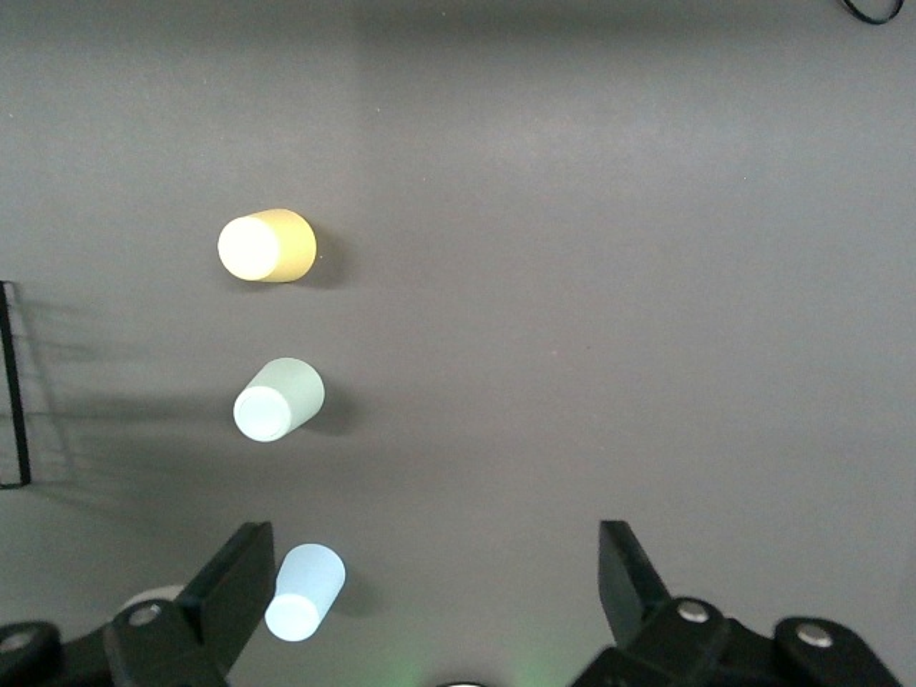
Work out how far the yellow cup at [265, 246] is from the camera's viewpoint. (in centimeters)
I'd say 49.7cm.
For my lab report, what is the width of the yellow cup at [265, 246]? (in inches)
It measures about 2.7in.
